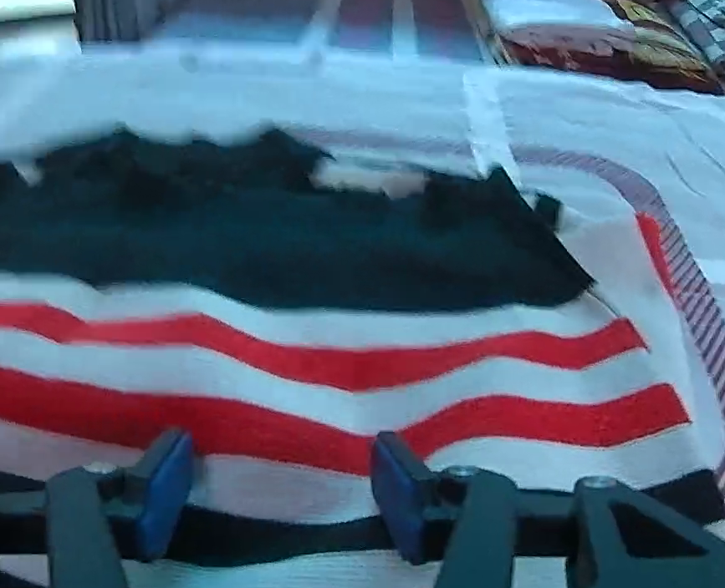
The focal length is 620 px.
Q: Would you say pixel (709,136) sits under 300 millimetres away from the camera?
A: nope
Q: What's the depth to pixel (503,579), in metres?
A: 0.068 metres
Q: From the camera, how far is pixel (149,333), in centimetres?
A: 19.6 centimetres
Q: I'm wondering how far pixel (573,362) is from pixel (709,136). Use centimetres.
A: 31.4 centimetres
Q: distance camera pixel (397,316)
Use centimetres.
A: 22.6 centimetres
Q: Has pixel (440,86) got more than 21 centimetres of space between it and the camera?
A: yep
